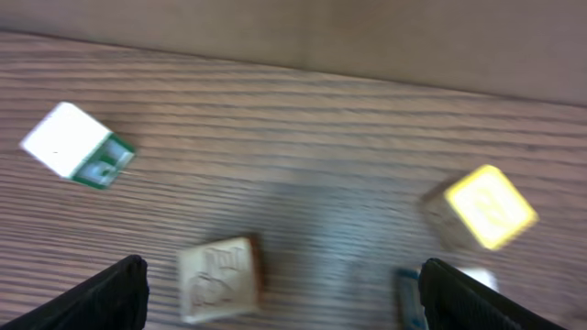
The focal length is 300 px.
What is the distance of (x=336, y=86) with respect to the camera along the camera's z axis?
0.612ft

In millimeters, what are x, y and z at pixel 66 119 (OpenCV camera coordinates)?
(-110, -22, 145)

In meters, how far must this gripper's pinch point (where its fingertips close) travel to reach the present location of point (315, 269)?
0.064

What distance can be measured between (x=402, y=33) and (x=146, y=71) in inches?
6.14

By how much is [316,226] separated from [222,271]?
0.187ft

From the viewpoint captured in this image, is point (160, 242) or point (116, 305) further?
point (160, 242)

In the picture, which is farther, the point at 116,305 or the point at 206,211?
the point at 206,211

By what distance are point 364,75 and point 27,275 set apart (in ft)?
0.725

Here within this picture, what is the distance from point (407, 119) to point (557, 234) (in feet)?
0.328

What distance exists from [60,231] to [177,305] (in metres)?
0.077

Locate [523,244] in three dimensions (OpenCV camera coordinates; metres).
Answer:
(0.125, 0.043, 0.158)

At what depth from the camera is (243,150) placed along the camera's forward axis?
17.4cm

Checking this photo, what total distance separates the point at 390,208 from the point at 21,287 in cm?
19.8

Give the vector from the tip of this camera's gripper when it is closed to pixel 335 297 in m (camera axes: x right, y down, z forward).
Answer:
(0.023, 0.033, 0.056)

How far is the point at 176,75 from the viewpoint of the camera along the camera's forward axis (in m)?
0.189

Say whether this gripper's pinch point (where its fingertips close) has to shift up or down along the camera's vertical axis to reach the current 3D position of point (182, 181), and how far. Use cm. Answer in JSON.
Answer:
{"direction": "up", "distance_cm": 2.5}

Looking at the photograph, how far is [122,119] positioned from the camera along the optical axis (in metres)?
0.180

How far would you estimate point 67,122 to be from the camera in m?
0.145

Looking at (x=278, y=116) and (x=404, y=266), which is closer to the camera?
(x=404, y=266)

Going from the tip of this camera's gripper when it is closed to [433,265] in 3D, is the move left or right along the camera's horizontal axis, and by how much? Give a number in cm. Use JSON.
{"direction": "right", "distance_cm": 4.2}

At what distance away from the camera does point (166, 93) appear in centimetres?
18.5

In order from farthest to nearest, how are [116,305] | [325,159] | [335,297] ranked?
[325,159]
[335,297]
[116,305]

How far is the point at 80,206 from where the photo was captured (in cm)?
16.4

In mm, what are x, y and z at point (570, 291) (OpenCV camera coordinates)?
(143, 66, 151)

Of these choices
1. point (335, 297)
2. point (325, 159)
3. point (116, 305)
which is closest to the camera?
point (116, 305)

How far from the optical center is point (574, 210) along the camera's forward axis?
163mm

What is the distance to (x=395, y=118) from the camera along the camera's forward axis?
0.180m
